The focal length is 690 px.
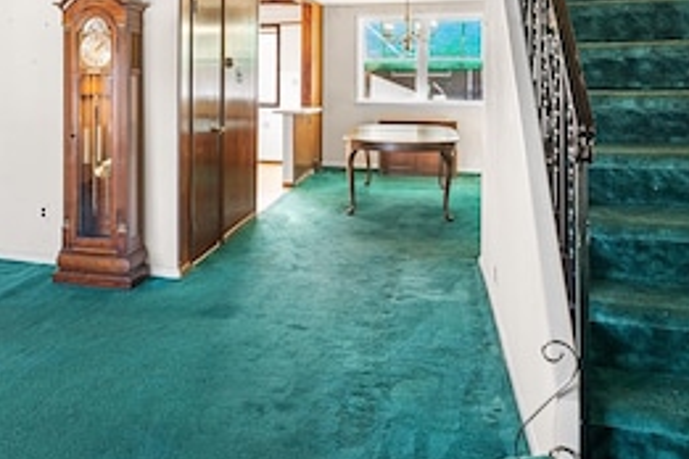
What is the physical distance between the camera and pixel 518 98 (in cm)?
297

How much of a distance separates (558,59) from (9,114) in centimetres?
381

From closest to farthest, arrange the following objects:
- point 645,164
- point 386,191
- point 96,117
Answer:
point 645,164, point 96,117, point 386,191

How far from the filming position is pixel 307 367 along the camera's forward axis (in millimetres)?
3318

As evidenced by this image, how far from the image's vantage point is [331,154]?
9.95 meters

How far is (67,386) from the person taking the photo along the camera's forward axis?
2924 millimetres

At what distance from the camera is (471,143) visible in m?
9.68

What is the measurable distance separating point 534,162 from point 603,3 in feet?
4.08

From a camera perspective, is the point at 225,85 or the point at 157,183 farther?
the point at 225,85

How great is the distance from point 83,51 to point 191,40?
0.75m

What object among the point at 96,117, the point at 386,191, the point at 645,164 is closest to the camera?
the point at 645,164

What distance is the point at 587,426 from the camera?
7.23 ft

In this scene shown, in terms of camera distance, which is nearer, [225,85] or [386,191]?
[225,85]

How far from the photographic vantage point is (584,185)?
79.5 inches

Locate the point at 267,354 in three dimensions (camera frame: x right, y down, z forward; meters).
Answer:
(-0.39, 0.57, 3.42)

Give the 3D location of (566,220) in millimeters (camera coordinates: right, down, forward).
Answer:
(646, -54, 2325)

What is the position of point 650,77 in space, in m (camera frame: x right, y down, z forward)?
(1.28, -0.69, 3.25)

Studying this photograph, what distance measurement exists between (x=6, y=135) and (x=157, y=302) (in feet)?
5.84

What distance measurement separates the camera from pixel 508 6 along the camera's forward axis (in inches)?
128

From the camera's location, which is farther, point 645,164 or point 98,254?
point 98,254

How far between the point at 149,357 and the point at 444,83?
7.19m

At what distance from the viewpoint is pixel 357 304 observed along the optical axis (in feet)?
13.9

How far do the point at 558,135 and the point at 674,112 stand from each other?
895mm
